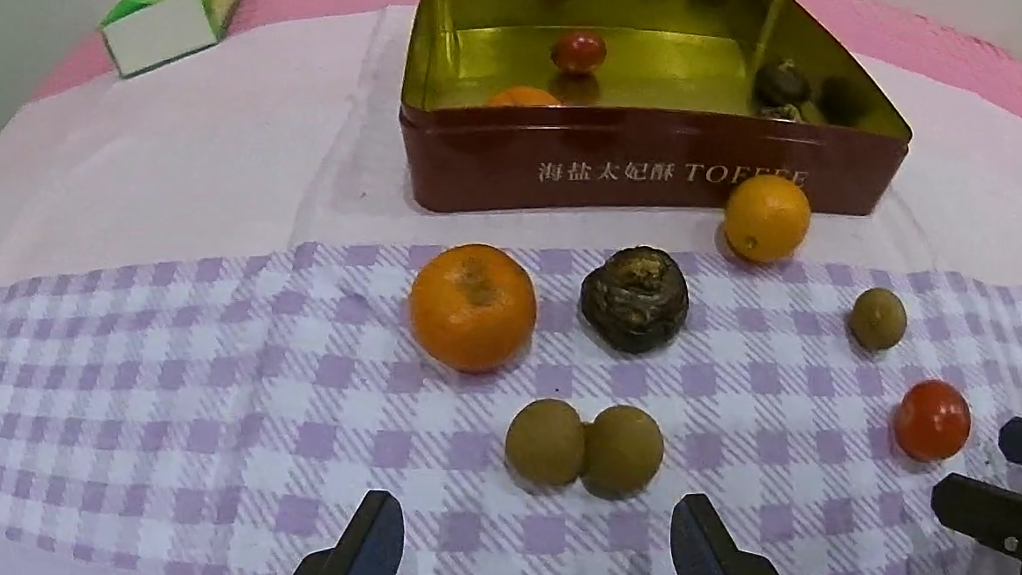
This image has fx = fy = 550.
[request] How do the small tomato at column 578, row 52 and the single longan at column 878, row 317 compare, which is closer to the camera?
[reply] single longan
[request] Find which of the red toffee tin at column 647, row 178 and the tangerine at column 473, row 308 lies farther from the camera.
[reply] red toffee tin
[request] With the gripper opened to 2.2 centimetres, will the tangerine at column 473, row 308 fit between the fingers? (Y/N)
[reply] N
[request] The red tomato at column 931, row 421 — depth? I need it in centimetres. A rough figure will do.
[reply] 16
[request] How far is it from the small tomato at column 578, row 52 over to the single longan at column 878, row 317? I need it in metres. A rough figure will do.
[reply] 0.20
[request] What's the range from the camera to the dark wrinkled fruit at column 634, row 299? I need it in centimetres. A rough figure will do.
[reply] 18
